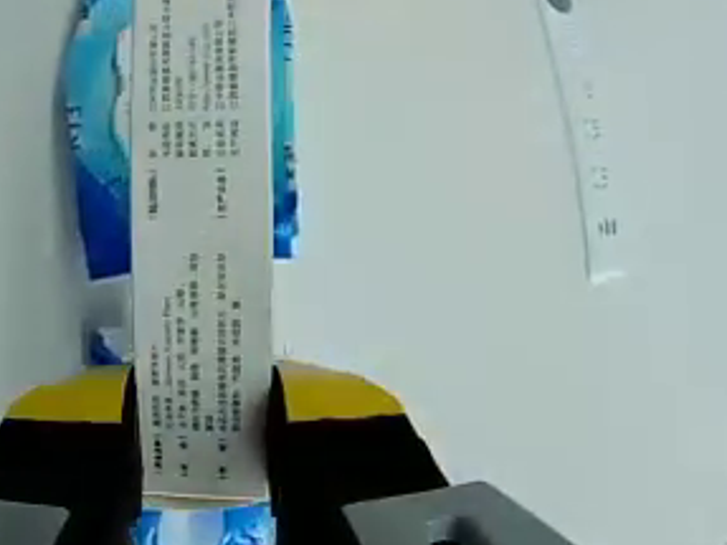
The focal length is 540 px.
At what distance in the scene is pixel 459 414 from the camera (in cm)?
34.8

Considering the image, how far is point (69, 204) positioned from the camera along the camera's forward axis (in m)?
0.247

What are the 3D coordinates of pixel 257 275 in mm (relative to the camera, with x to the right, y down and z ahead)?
(-20, 1, 102)

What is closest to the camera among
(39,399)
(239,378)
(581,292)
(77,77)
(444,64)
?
(39,399)

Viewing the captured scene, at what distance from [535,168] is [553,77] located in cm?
8.8

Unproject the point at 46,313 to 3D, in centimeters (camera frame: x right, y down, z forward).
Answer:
(-15.9, 2.8, 24.1)

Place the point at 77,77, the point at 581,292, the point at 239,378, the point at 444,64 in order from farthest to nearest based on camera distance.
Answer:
1. the point at 581,292
2. the point at 444,64
3. the point at 77,77
4. the point at 239,378

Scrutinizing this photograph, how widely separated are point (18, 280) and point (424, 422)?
0.254 meters

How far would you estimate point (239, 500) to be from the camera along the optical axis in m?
0.110

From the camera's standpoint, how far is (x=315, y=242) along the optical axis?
30.8 centimetres

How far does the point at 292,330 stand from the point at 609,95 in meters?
0.362

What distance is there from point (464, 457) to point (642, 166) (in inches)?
12.11

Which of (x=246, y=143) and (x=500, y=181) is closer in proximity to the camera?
(x=246, y=143)

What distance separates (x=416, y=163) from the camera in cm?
34.2

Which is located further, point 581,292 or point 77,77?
point 581,292

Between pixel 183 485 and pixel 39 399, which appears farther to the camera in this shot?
pixel 183 485

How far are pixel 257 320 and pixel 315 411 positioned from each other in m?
0.023

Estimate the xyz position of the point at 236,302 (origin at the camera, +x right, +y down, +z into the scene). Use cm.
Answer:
(-2.4, 0.6, 10.2)

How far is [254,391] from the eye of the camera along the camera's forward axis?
10.5 centimetres

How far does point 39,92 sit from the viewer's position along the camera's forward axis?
240 mm

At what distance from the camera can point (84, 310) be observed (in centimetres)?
25.0

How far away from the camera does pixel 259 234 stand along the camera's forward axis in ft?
0.332

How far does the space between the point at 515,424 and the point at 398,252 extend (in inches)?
6.31
